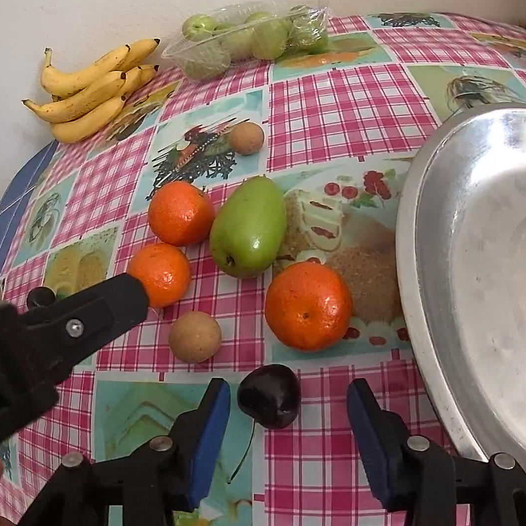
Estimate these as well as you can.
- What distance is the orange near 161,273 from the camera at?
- 5.8in.
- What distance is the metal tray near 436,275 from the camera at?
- 4.7in.
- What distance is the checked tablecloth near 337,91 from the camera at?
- 7.8in.
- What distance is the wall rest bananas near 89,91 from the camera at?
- 10.7in.
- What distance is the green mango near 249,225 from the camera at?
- 5.3in.
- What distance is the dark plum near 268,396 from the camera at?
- 4.7in.
